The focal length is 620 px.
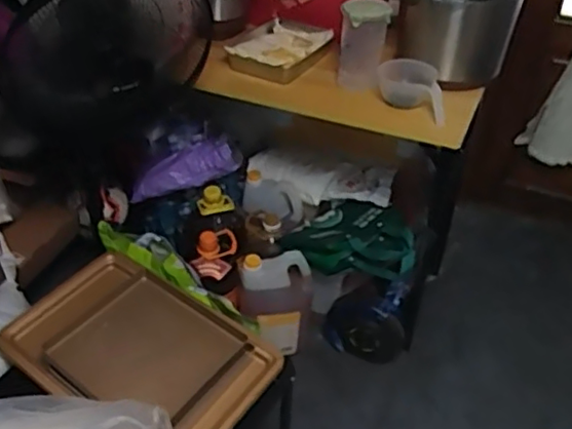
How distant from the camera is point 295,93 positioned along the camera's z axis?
148.2 cm

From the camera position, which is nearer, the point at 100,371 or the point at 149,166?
the point at 100,371

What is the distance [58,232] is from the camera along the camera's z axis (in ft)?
5.500

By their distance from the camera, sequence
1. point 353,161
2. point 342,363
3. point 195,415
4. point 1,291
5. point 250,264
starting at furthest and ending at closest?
point 353,161 > point 342,363 > point 250,264 > point 1,291 > point 195,415

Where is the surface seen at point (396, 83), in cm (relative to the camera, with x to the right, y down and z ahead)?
(23.4, -28.4, 138.6)

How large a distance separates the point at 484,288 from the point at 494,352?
0.254 metres

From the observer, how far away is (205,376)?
3.815 feet

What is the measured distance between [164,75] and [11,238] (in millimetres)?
707

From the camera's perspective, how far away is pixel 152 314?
4.121ft

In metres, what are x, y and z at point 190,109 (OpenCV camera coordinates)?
(-0.291, -0.319, 1.861)

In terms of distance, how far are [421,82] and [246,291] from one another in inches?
27.92

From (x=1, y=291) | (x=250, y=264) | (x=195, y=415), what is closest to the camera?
(x=195, y=415)

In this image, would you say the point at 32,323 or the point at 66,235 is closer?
the point at 32,323

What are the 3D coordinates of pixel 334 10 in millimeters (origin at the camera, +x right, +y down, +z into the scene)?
(119, -517, 1587)

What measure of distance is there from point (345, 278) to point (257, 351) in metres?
0.605

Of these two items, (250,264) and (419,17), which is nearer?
(419,17)

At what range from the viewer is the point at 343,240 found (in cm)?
169.2

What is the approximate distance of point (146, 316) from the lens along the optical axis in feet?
4.113

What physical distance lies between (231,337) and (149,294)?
0.204 metres

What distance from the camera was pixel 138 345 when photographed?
1.204 meters

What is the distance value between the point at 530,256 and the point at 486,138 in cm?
43.1

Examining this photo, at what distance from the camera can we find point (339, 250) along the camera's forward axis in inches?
65.79

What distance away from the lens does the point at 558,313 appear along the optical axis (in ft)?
7.027
